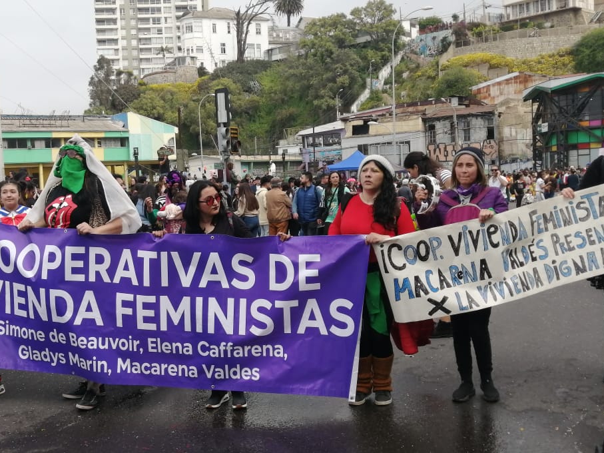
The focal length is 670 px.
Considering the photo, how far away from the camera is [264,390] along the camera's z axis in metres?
4.43

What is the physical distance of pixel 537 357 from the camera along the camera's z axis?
226 inches

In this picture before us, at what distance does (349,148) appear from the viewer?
59.6 metres

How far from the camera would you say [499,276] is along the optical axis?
459 centimetres

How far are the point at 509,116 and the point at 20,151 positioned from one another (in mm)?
41572

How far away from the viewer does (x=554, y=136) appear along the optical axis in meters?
50.8

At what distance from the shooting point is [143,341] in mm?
4574

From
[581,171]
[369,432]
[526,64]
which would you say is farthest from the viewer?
[526,64]

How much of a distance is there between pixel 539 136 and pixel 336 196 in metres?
43.8

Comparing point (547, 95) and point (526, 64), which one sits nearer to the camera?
point (547, 95)

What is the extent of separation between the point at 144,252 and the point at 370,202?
159cm

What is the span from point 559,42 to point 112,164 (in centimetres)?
4904

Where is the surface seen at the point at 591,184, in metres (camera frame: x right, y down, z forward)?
(2.10, -0.31, 5.01)

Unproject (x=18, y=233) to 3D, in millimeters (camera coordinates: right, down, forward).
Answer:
(-2098, 52, 4829)

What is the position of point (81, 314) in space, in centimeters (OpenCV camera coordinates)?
(-157, 63, 466)

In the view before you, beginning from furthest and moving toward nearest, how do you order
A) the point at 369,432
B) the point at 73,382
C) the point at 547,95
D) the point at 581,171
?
the point at 547,95, the point at 581,171, the point at 73,382, the point at 369,432

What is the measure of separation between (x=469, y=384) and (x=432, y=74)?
71.8 m

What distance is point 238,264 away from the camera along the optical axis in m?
4.48

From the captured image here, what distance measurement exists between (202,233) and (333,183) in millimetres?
8240

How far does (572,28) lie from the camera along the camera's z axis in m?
76.2

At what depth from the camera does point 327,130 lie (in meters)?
64.1

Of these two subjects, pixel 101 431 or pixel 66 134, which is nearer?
pixel 101 431

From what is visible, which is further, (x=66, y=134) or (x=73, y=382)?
(x=66, y=134)
